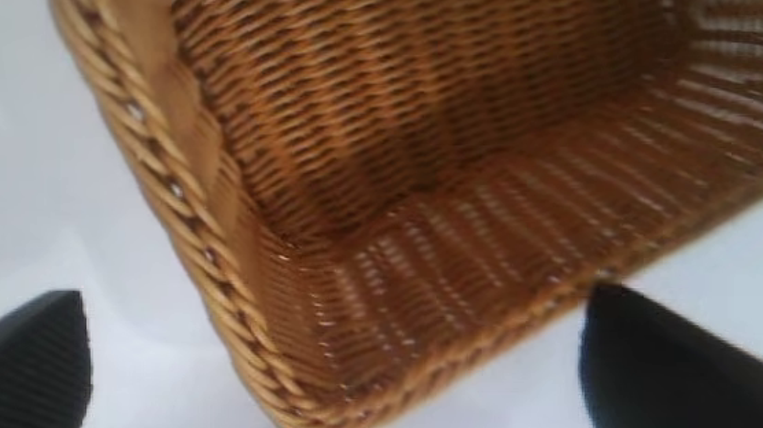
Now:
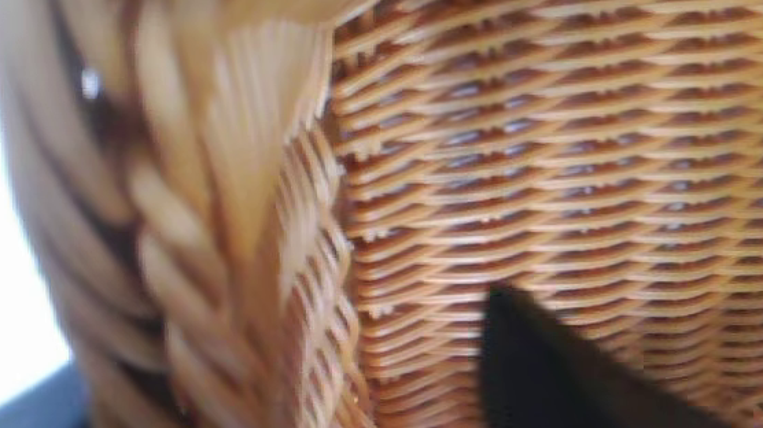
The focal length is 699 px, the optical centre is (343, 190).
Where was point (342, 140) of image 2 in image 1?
[192, 62]
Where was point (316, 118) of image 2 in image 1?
[175, 54]
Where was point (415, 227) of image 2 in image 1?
[248, 102]
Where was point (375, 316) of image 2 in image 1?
[245, 161]
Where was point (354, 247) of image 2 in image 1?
[221, 125]
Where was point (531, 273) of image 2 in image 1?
[322, 114]
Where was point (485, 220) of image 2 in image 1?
[284, 89]
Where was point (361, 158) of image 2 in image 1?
[206, 70]
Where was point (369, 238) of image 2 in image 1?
[225, 114]
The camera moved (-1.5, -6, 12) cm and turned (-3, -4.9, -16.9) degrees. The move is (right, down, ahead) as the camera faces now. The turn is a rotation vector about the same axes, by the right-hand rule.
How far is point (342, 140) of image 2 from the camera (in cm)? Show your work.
Same point in image 1: (192, 62)
Lens distortion: small
Corrected for the turn = (192, 62) rotated by (3, 4.9, 16.9) degrees = (300, -4)
Disparity in y = -4 - 140 = -144 px
Pixels from centre = -4 - 190 = -194 px
Depth = (focal length * move down - pixels from centre * move ahead) / disparity = (699 * (-6) - (-194) * 12) / (-144) = (-4194 - (-2328)) / (-144) = -1866 / (-144) = 13.0 cm
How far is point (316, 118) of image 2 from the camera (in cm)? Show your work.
Same point in image 1: (175, 54)
Lens distortion: small
Corrected for the turn = (175, 54) rotated by (3, 4.9, 16.9) degrees = (286, -16)
Disparity in y = -16 - 118 = -134 px
Pixels from centre = -16 - 190 = -206 px
Depth = (focal length * move down - pixels from centre * move ahead) / disparity = (699 * (-6) - (-206) * 12) / (-134) = (-4194 - (-2472)) / (-134) = -1722 / (-134) = 12.9 cm
